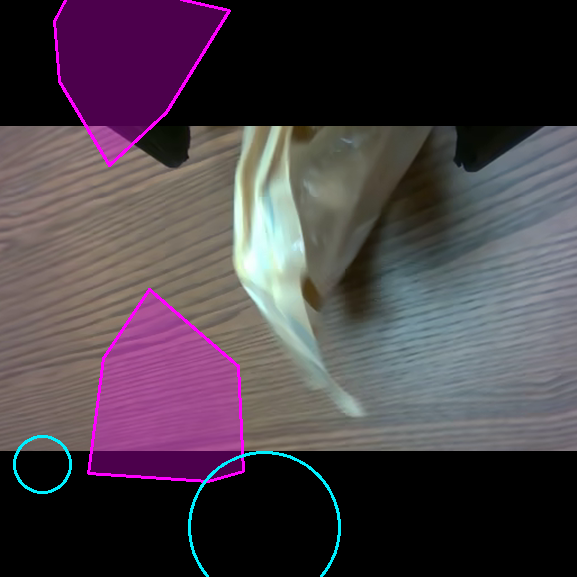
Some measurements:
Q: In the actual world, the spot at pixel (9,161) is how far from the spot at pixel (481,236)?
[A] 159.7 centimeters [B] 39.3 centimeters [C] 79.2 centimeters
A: B
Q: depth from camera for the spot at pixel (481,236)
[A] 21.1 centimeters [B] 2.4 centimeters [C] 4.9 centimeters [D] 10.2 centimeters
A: A
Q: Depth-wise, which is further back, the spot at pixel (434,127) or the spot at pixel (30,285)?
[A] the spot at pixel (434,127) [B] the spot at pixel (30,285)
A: B
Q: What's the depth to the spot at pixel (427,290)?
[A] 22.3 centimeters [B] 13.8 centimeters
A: A
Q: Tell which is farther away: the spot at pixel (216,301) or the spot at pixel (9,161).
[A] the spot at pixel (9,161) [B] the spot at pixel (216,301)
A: A
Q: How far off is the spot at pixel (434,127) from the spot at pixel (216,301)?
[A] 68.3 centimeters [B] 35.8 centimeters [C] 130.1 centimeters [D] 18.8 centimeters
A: D
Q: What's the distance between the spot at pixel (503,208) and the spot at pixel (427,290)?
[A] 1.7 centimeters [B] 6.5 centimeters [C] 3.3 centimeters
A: B
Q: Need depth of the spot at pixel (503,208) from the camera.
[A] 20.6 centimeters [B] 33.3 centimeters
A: A
